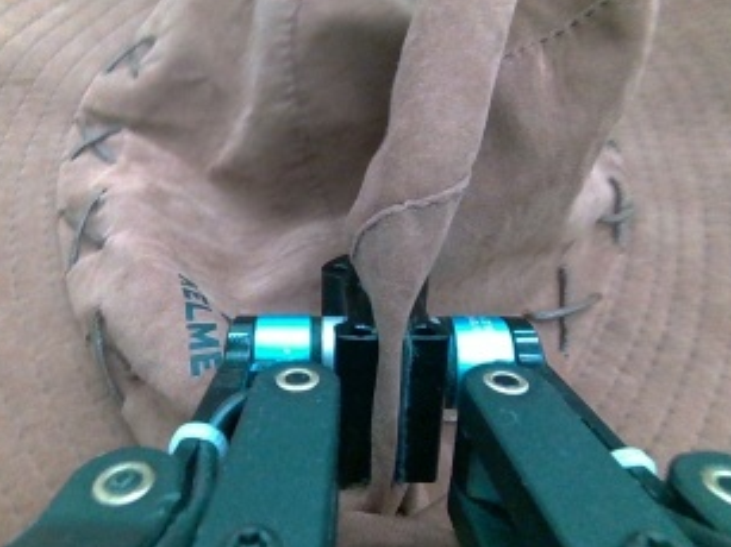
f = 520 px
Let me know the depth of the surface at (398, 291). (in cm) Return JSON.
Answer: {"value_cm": 8.8}
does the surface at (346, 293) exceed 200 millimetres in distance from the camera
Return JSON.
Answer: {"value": false}
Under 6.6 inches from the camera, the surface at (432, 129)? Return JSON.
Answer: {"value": true}
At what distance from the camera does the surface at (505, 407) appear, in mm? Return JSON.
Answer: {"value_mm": 71}
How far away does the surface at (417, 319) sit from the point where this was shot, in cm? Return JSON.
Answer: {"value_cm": 9.2}
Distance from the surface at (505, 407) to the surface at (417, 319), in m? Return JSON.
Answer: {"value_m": 0.025}
